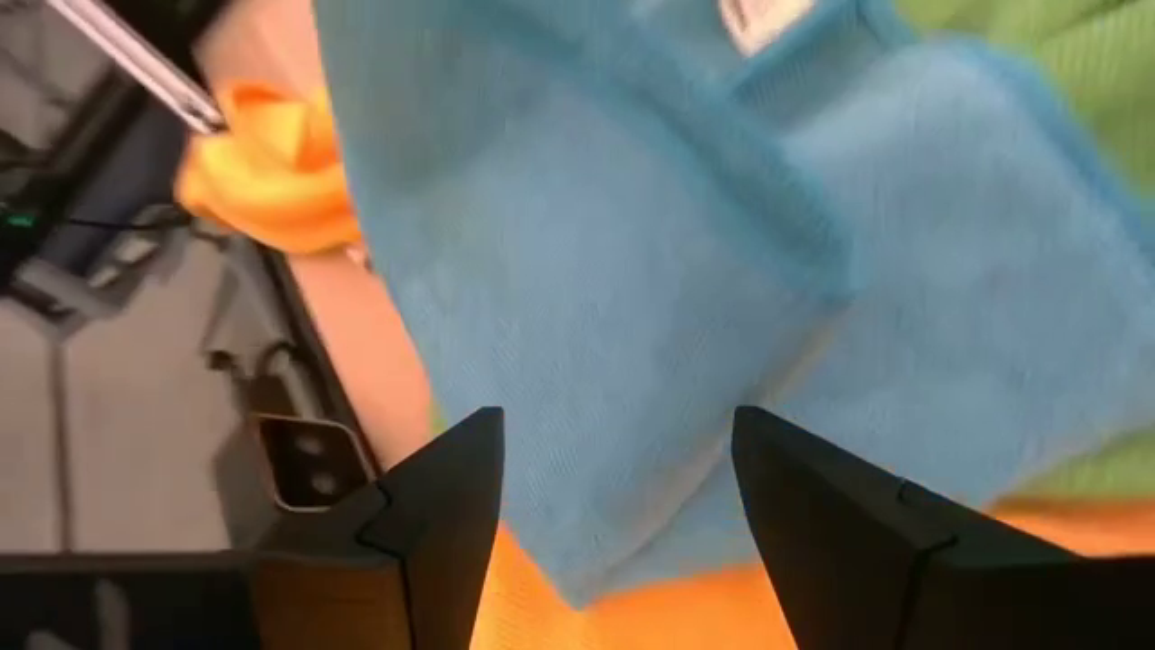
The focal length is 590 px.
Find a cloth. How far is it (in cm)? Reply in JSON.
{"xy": [262, 172], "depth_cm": 26.4}
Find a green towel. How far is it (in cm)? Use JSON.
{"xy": [1085, 37], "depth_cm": 12.3}
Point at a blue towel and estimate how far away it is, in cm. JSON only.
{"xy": [587, 297], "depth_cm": 14.2}
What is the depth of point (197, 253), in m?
1.992
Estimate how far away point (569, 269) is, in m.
0.143
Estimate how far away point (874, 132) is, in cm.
12.9
